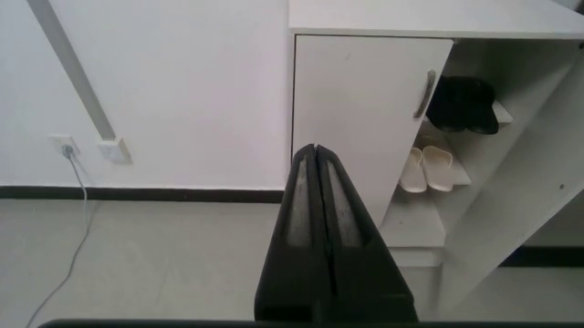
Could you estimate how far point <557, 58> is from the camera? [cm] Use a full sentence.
In this image, the depth of point <557, 58> is roughly 60.5 centimetres.
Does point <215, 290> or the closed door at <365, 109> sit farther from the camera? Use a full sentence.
Comparing point <215, 290> with the closed door at <365, 109>, the object at greater depth is point <215, 290>.
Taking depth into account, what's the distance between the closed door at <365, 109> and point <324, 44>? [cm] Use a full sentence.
From the closed door at <365, 109> to point <324, 44> it is 16.0 centimetres.
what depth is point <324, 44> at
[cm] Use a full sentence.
The camera depth at point <324, 44> is 50.3 centimetres.
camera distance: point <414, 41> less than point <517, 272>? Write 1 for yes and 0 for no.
1
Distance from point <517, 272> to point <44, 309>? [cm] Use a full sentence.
The distance of point <44, 309> from point <517, 272> is about 165.3 centimetres.
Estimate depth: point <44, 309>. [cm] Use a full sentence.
Point <44, 309> sits 97.4 centimetres from the camera.
